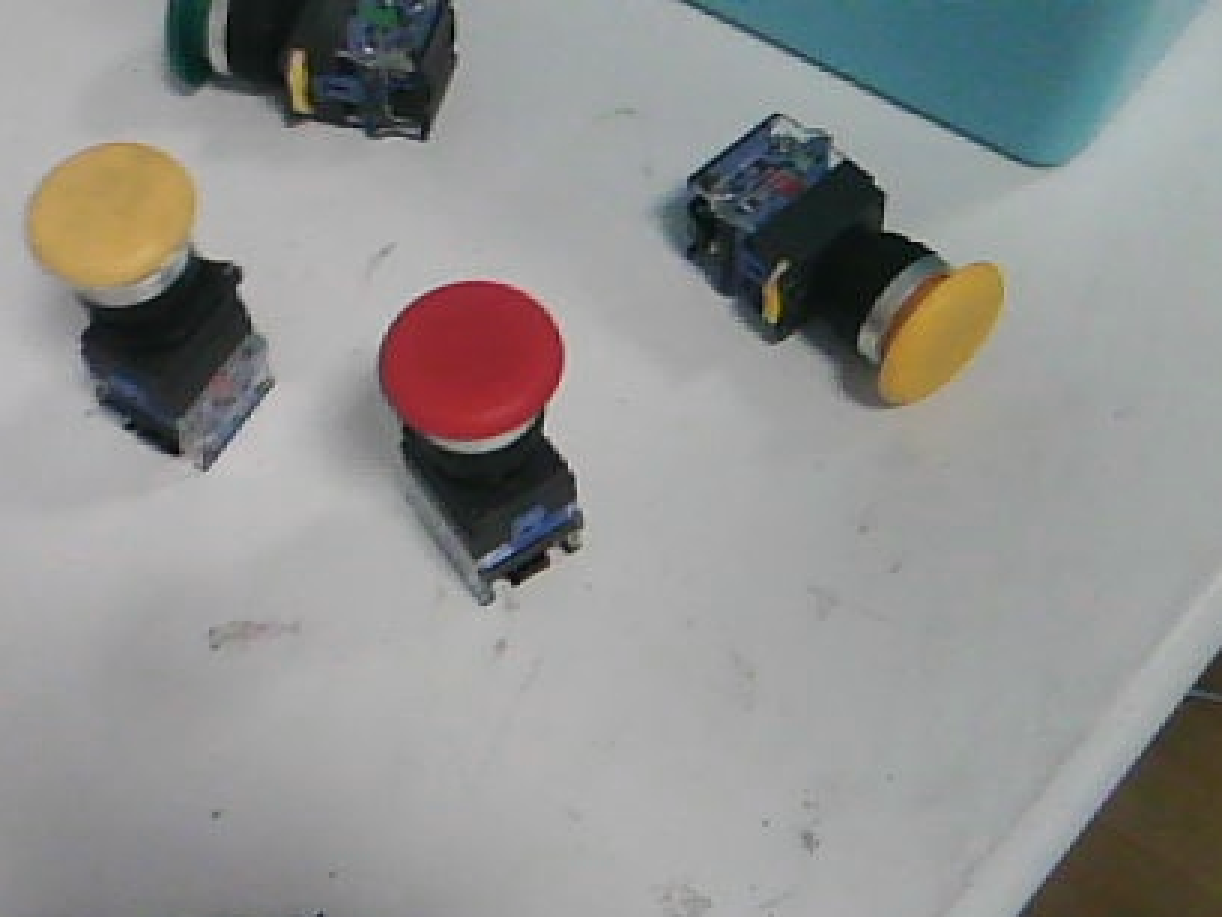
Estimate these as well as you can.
Question: Not the length, the width: how wide is the yellow button at [112, 216] in inches? Reply in plain English.
Answer: To fit around the yellow button at [112, 216], the fingers should spread 1.4 inches.

Question: Does a 3.4 inches opening suffice to grasp the red button at [470, 356] across its width?
Answer: Yep.

Question: Estimate the distance from the camera to the red button at [470, 356]. In inches, please. Reply in plain English.
Answer: The distance from the camera to the red button at [470, 356] is 11.6 inches.

